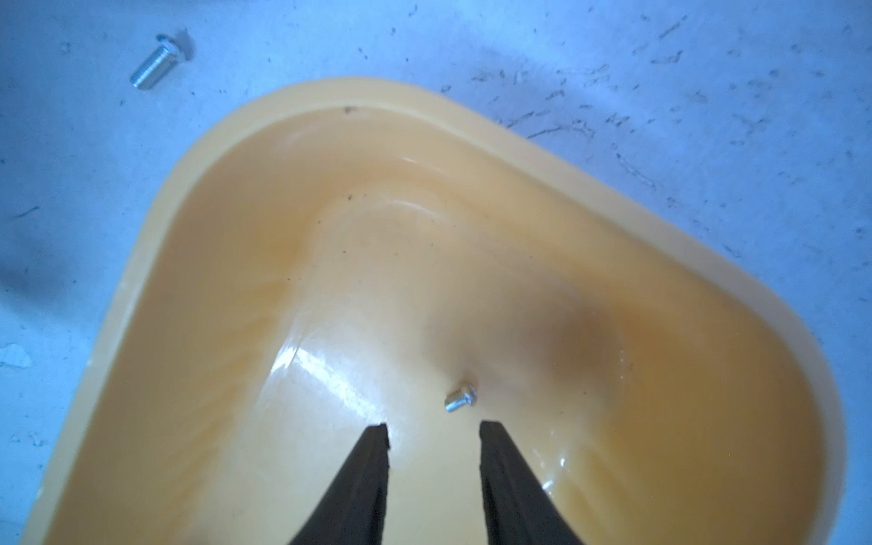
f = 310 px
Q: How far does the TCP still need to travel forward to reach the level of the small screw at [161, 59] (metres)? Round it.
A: 0.08 m.
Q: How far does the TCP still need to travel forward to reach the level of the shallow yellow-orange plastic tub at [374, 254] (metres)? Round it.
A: 0.06 m.
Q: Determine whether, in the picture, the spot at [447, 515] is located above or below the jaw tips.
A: Below.
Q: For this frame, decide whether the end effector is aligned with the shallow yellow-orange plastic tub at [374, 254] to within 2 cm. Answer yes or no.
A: No.
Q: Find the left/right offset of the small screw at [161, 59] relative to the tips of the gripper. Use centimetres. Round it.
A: Left: 11 cm.
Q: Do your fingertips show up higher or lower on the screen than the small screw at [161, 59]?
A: Lower.
